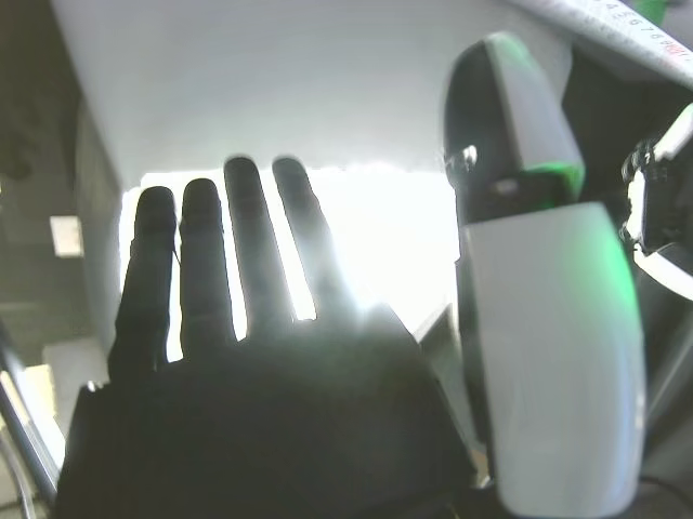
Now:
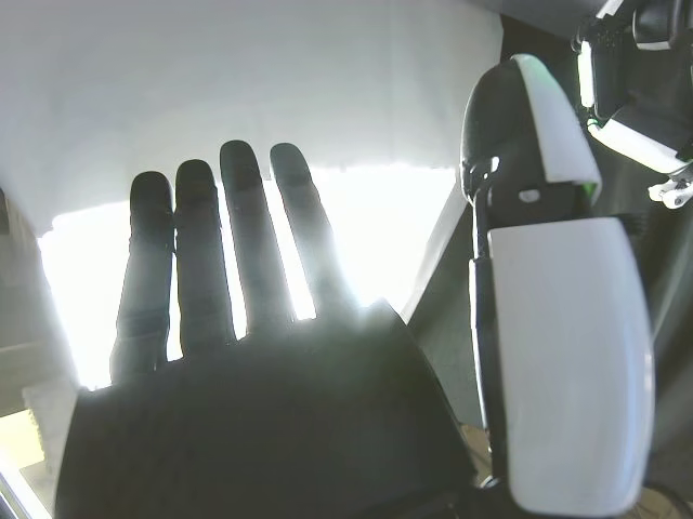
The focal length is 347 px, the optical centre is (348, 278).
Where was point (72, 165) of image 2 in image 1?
[158, 151]
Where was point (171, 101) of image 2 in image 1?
[260, 104]
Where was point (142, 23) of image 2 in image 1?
[249, 27]
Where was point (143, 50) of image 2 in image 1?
[245, 52]
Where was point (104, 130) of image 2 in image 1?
[195, 122]
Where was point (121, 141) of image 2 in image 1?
[208, 134]
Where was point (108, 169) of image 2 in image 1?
[190, 159]
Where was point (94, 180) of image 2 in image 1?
[175, 168]
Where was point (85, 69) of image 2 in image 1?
[190, 62]
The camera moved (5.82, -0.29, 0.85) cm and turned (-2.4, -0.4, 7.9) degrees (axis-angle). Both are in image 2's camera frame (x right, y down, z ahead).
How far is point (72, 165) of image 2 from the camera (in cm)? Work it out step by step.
Match in image 1: (158, 151)
Lens distortion: too large to triangulate
Depth ≈ 28.2 cm
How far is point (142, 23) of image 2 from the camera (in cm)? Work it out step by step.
Match in image 1: (249, 27)
Lens distortion: too large to triangulate
Depth ≈ 27.2 cm
